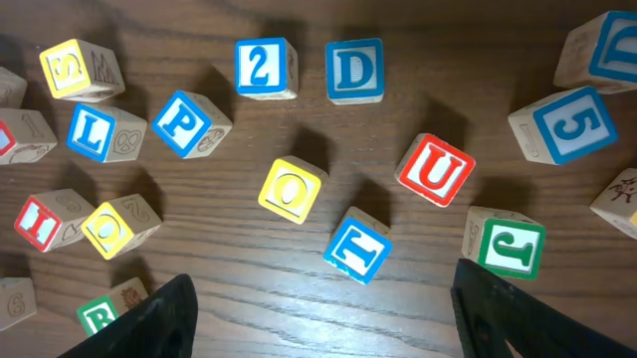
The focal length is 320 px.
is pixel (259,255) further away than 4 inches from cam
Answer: Yes.
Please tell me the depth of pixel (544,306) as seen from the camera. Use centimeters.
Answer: About 6.6 centimeters.
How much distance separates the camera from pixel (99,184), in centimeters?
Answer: About 24.0 centimeters.
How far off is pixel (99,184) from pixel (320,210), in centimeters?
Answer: About 16.9 centimeters.
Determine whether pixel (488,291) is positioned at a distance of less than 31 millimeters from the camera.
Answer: No.
